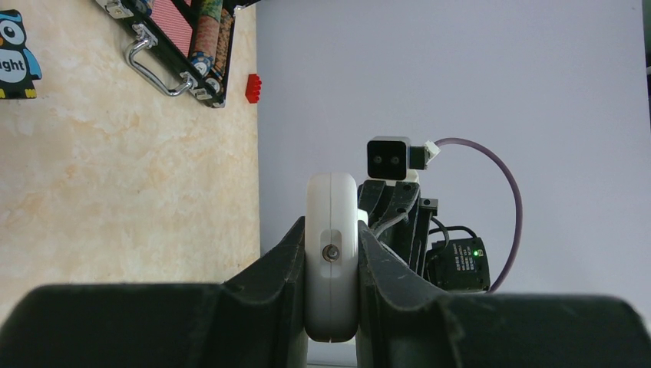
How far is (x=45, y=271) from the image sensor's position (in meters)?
0.301

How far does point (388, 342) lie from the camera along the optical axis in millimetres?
63

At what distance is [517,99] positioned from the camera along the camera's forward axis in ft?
2.643

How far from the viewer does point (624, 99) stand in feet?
2.531

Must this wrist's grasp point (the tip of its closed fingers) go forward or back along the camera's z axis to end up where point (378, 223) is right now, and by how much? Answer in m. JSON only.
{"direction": "forward", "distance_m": 0.111}

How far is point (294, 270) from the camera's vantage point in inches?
3.61

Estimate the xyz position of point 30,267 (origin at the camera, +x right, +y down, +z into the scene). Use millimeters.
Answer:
(-264, 74, 288)

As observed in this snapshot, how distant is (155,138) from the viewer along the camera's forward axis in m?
0.455

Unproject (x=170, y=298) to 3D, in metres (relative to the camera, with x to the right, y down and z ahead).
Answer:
(-0.017, 0.012, 0.034)

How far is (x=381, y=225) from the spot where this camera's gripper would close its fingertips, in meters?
0.113

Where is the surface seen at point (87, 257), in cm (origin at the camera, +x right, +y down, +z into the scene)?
(-25.5, 7.7, 34.4)

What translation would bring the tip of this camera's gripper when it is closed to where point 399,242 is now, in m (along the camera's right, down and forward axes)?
(0.059, 0.031, 0.135)

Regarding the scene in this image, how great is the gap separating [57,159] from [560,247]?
3.141 ft

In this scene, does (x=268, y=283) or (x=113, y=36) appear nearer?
(x=268, y=283)

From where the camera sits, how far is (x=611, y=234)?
2.532ft

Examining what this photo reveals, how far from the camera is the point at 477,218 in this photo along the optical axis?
0.817m

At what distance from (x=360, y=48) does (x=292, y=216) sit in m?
0.474

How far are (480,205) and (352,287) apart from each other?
0.799m

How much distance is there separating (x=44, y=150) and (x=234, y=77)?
456 mm

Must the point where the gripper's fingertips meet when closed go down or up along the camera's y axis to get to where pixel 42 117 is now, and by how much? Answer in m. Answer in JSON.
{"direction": "up", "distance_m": 0.080}

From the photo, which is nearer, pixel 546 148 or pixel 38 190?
pixel 38 190

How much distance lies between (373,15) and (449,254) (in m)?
0.731

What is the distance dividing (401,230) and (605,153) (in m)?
0.773

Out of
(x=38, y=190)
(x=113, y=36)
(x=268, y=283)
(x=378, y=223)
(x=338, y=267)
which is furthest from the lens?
(x=113, y=36)

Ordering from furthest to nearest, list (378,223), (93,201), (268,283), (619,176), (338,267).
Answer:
(619,176) → (93,201) → (378,223) → (338,267) → (268,283)

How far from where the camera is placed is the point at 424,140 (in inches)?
32.87
